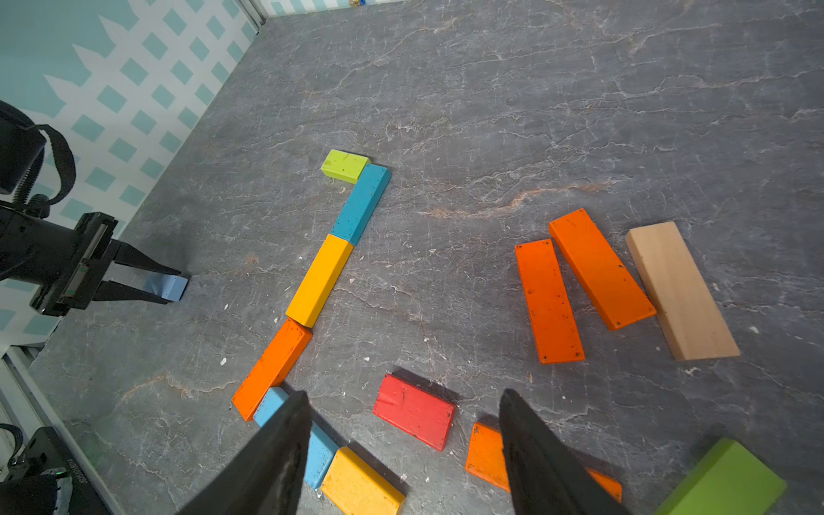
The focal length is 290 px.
whats the distance gripper tips -> the orange block at pixel (619, 299)
(A) 101 mm (B) 194 mm
Answer: B
Determine if the end effector, advanced 46 mm along its pointing direction, would still be short of the green block at pixel (731, 483).
(A) Yes (B) No
Answer: B
How much left-right adjustment before the fingers are lined up with the light blue block at pixel (356, 213)?
(A) 56 mm to the left (B) 56 mm to the right
Answer: A
What move in the plane normal to the approach direction makes the tool tip face the green block at pixel (731, 483) head-on?
(A) 181 mm to the right; 93 mm down (B) 181 mm to the right; 93 mm up (C) 181 mm to the left; 93 mm up (D) 181 mm to the left; 93 mm down
Answer: A
Quick check: fingertips to the red block at pixel (413, 410), along the approach axis, how far?
(A) 20 mm (B) 32 mm (C) 53 mm (D) 87 mm
Answer: D
What is the distance between the camera and the light blue block at pixel (356, 213)?
(A) 555 mm (B) 319 mm
Answer: B
